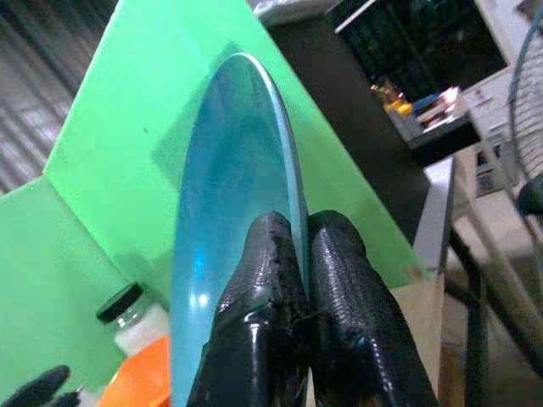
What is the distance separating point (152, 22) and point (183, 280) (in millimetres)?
300

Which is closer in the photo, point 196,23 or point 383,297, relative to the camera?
point 383,297

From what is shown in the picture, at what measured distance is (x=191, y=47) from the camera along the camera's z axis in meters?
0.366

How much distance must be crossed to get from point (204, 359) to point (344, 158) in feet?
0.976

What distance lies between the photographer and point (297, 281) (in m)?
0.067

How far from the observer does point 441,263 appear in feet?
1.360

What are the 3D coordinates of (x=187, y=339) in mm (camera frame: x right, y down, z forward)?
(-53, 89, 220)

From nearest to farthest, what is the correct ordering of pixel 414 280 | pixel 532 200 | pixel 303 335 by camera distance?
1. pixel 303 335
2. pixel 414 280
3. pixel 532 200

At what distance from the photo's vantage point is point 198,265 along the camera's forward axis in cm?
22.9

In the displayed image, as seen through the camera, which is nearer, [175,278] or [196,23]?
[175,278]

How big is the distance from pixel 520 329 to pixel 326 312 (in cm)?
93.7

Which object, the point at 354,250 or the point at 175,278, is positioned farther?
the point at 175,278

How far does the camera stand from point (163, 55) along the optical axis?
39.4cm

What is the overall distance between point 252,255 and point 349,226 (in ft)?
0.084

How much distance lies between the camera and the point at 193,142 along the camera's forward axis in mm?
212

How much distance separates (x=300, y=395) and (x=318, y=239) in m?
0.031

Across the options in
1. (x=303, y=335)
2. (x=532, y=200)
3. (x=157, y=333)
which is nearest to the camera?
(x=303, y=335)

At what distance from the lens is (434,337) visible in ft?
1.047

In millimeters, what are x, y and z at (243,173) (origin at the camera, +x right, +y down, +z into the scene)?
(-15, -15, 183)

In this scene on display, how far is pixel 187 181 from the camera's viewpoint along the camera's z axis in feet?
0.754

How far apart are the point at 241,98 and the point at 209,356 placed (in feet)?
0.419

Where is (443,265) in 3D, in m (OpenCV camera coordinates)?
(0.208, 0.078, 0.413)

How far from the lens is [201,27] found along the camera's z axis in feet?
1.143
